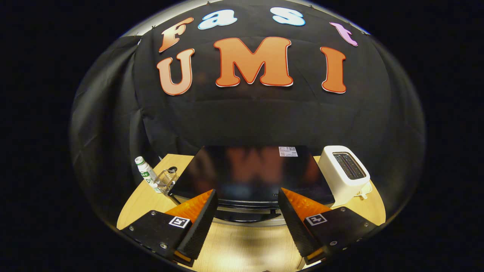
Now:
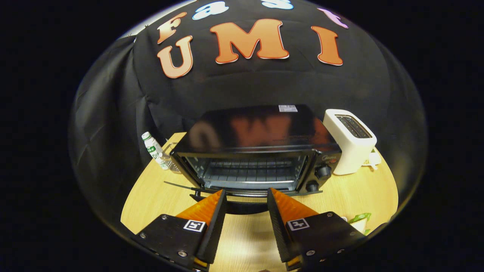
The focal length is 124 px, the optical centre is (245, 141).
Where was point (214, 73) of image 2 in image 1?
[213, 96]
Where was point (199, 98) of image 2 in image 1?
[195, 121]
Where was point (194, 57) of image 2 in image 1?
[193, 75]
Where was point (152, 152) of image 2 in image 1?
[145, 176]
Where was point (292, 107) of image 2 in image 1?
[292, 149]
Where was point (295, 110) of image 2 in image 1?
[296, 154]
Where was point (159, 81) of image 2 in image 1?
[156, 95]
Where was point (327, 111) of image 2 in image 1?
[325, 148]
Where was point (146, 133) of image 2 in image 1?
[140, 158]
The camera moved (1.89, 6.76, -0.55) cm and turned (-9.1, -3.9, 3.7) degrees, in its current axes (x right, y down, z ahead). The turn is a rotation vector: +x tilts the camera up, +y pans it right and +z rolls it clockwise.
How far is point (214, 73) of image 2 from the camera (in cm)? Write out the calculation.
Same point in image 1: (213, 96)
Lens distortion: too large to triangulate
Depth by eye ≈ 53.0 cm
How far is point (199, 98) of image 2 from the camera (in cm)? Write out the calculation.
Same point in image 1: (195, 121)
Lens distortion: too large to triangulate
Depth by eye ≈ 65.5 cm
